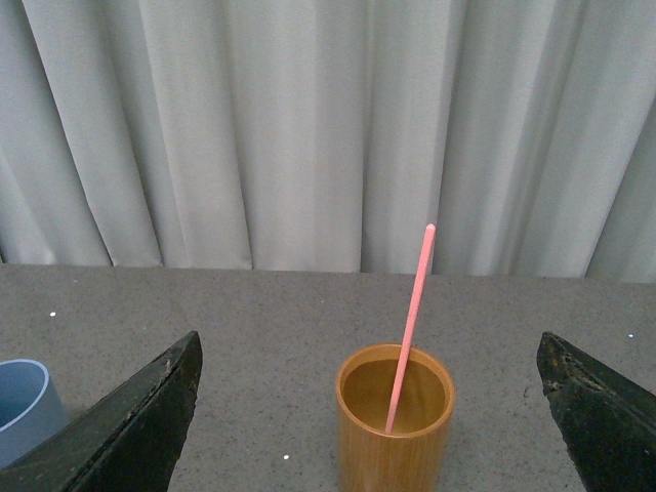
| nearest pick (the curtain at (x=309, y=123), the holder at (x=395, y=436)) | The holder. |
| nearest to cam (the surface at (x=85, y=111)|the surface at (x=162, y=204)) | The surface at (x=85, y=111). |
| camera-to-surface at (x=157, y=432) distance | 7.9cm. |
| the surface at (x=584, y=197) depth estimate | 58.1cm. |
| the surface at (x=495, y=250) vs the surface at (x=371, y=447) nearer | The surface at (x=371, y=447). |
| the holder at (x=395, y=436) distance from the curtain at (x=309, y=123) | 39.1cm. |
